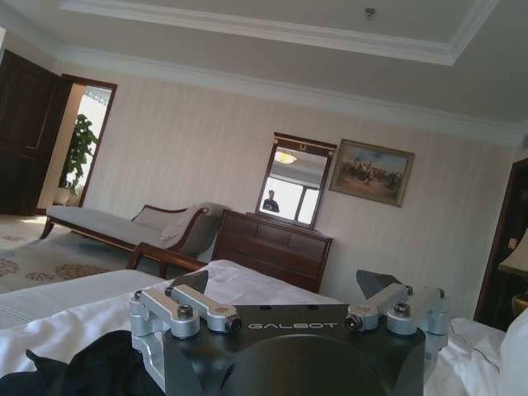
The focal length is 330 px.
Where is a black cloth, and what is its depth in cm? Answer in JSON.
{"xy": [107, 369], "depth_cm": 42.0}
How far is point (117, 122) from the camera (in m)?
4.25
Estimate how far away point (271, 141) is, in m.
3.83
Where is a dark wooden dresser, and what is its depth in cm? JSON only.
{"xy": [290, 253], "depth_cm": 321.9}
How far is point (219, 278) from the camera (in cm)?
149.4
